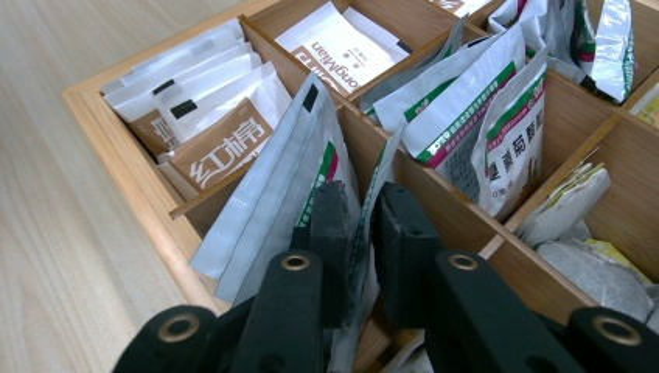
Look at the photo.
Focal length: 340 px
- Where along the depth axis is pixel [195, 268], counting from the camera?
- 3.4 inches
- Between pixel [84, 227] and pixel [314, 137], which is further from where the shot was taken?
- pixel [84, 227]
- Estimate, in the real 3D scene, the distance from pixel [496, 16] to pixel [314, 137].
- 4.4 inches
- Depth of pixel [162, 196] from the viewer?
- 4.2 inches
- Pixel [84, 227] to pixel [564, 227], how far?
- 9.2 inches
